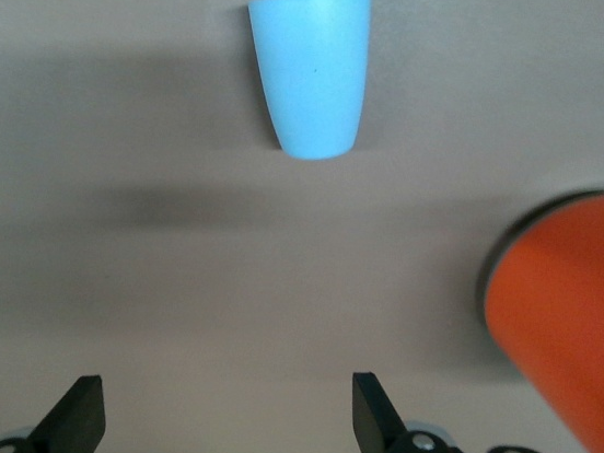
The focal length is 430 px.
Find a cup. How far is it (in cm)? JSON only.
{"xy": [312, 69], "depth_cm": 24.7}
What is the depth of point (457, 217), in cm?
36.3
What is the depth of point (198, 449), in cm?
48.5
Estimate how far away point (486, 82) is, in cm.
31.7
